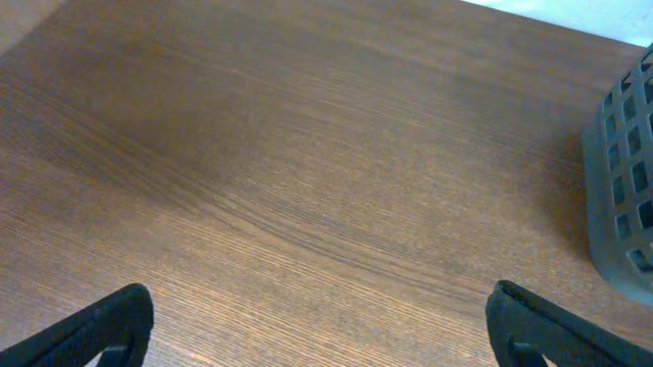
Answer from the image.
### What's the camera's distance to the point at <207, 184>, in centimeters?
31.5 cm

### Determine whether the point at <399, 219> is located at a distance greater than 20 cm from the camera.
Yes

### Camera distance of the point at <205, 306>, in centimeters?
26.5 cm

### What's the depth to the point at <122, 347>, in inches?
3.2 in

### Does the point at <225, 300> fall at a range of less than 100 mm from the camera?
No

